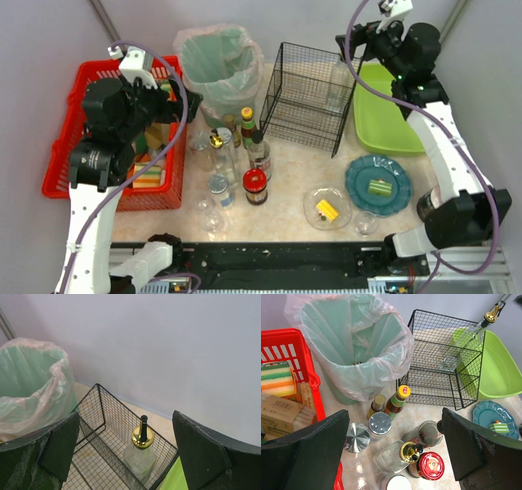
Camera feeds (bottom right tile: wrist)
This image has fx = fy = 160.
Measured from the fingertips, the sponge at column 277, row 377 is 38.0 centimetres away.
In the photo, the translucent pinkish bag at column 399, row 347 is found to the right of the gripper.
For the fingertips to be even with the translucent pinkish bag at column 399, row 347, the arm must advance 22.7 centimetres.
